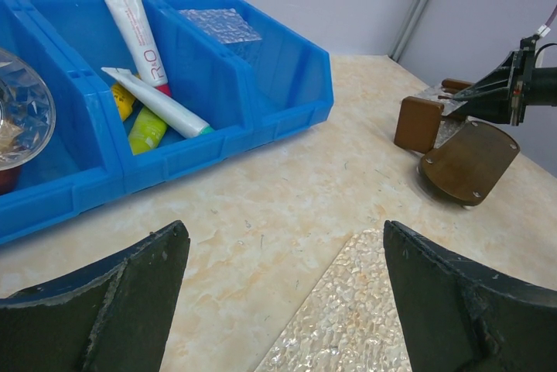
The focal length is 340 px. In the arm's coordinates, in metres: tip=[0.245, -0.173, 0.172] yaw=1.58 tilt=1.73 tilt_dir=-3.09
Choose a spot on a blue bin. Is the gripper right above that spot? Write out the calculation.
Blue bin: at (71, 178)
Where the gripper would land: (237, 368)
Error right in the picture ≈ -0.155 m
Error up in the picture ≈ 0.105 m
Picture right, in the arm's axes = (cos(yaw), sin(yaw)) = (cos(1.58), sin(1.58)) = (-0.009, 1.000)
Picture up, in the arm's axes = (-sin(yaw), cos(yaw)) = (-1.000, -0.009)
Move = error right × picture right + error up × picture up = -0.155 × (-0.009, 1.000) + 0.105 × (-1.000, -0.009) = (-0.104, -0.156) m
New position = tip + move = (0.245, -0.173) + (-0.104, -0.156) = (0.141, -0.329) m
Distance to move = √((-0.104)² + (-0.156)²) = 0.187 m
Lined up (within 0.02 m)? 0.187 ≥ 0.02, so no
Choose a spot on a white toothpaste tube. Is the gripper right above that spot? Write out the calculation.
White toothpaste tube: at (148, 61)
Where the gripper would land: (237, 368)
Error right in the picture ≈ -0.162 m
Error up in the picture ≈ 0.326 m
Picture right, in the arm's axes = (cos(yaw), sin(yaw)) = (cos(1.58), sin(1.58)) = (-0.009, 1.000)
Picture up, in the arm's axes = (-sin(yaw), cos(yaw)) = (-1.000, -0.009)
Move = error right × picture right + error up × picture up = -0.162 × (-0.009, 1.000) + 0.326 × (-1.000, -0.009) = (-0.325, -0.165) m
New position = tip + move = (0.245, -0.173) + (-0.325, -0.165) = (-0.080, -0.338) m
Distance to move = √((-0.325)² + (-0.165)²) = 0.364 m
Lined up (within 0.02 m)? 0.364 ≥ 0.02, so no
